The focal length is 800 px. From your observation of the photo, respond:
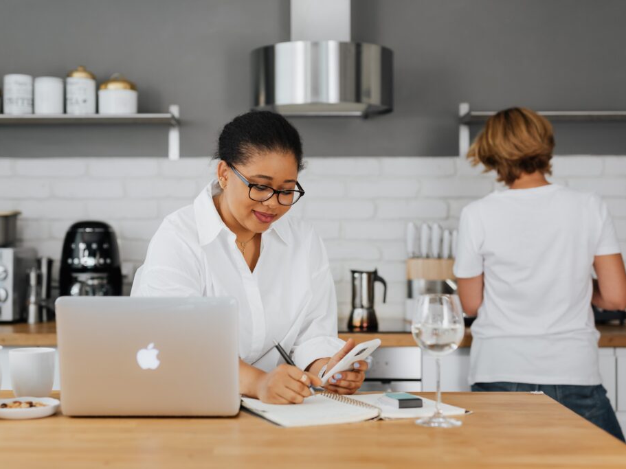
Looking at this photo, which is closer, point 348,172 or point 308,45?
point 308,45

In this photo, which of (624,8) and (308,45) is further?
(624,8)

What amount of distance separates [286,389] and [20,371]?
539 millimetres

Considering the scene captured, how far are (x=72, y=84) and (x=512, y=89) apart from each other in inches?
73.1

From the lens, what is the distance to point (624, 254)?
11.3 ft

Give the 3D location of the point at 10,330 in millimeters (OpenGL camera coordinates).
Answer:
(-1086, -345, -2867)

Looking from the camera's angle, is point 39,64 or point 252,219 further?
point 39,64

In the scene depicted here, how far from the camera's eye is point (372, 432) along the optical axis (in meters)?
1.38

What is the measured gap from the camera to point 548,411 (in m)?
1.56

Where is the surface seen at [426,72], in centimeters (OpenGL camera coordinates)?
(49, 70, -346)

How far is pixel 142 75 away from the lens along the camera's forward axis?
3.48m

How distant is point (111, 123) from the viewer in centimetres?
344

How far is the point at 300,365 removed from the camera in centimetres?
194

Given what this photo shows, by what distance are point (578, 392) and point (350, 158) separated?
58.3 inches

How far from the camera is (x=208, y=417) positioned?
1469mm

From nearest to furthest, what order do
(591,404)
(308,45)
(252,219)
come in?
(252,219) → (591,404) → (308,45)

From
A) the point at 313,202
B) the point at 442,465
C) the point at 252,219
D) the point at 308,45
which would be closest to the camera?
the point at 442,465

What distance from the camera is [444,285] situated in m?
3.25

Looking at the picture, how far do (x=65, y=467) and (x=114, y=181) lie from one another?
242 centimetres

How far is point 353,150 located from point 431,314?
7.00ft

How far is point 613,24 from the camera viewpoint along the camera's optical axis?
3.46 metres

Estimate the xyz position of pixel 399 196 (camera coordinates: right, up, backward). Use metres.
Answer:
(0.37, 0.17, -3.46)

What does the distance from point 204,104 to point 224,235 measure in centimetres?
159
